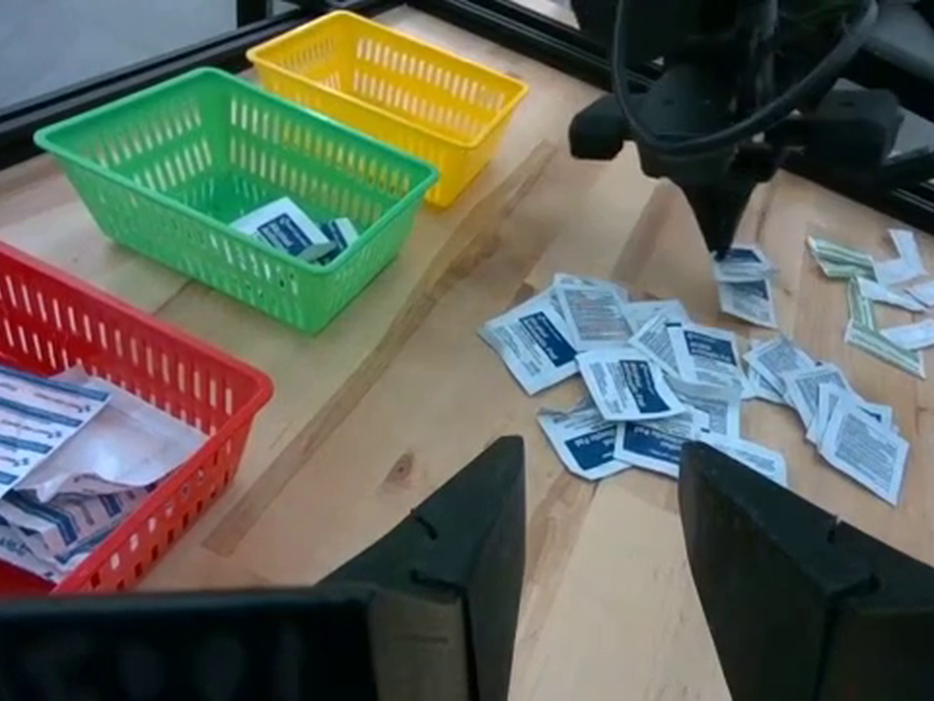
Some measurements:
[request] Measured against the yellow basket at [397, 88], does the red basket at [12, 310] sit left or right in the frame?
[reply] Left
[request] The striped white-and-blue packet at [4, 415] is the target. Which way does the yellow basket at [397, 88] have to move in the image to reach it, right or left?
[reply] Left
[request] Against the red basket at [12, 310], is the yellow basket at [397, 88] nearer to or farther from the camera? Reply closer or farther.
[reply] Farther
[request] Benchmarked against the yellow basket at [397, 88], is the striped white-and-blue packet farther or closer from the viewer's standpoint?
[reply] Closer
